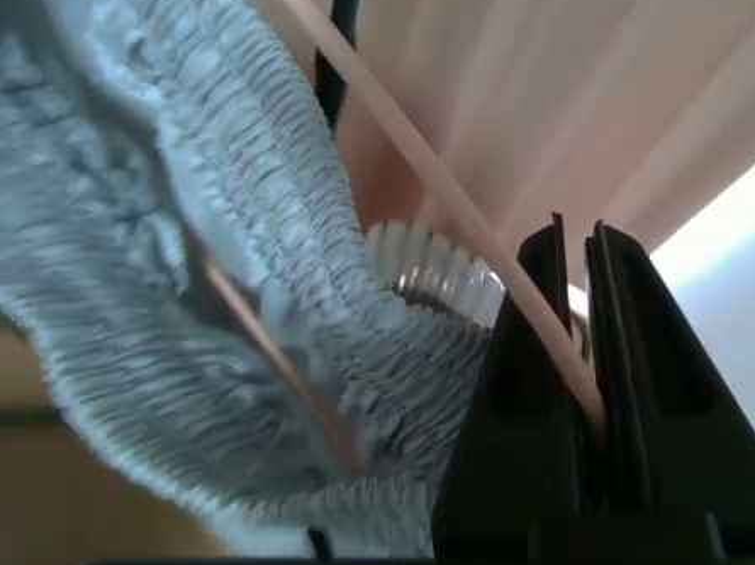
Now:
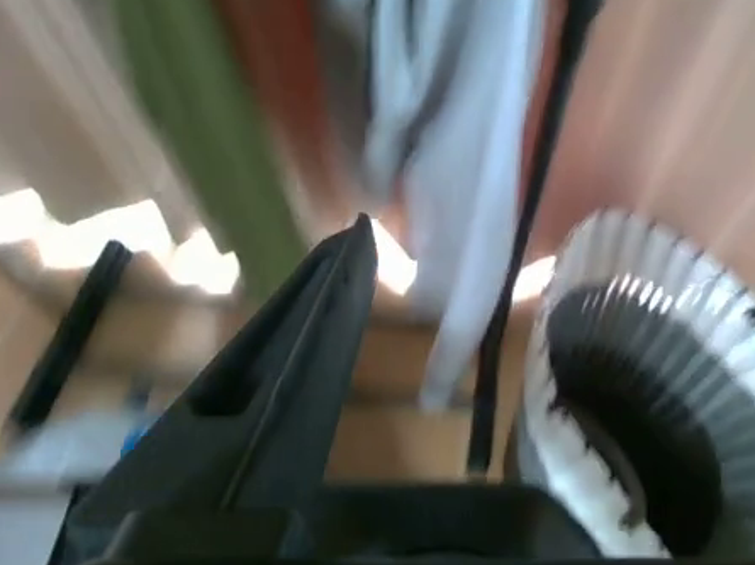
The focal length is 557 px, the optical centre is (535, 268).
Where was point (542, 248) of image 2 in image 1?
hidden
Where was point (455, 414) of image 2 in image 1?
hidden
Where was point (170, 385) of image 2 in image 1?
out of view
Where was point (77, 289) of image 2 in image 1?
out of view
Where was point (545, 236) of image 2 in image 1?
hidden
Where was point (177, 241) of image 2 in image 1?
out of view
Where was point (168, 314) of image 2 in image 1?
out of view
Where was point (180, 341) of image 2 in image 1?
out of view
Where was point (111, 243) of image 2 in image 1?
out of view
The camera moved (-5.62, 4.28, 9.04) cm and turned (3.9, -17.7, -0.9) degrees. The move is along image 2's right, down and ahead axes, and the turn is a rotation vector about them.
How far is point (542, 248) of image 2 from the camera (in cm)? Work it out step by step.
Same point in image 1: hidden, so can't triangulate
Estimated depth ~ 111.9 cm
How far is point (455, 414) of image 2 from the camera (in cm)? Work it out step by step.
Same point in image 1: hidden, so can't triangulate
Estimated depth ~ 99.9 cm
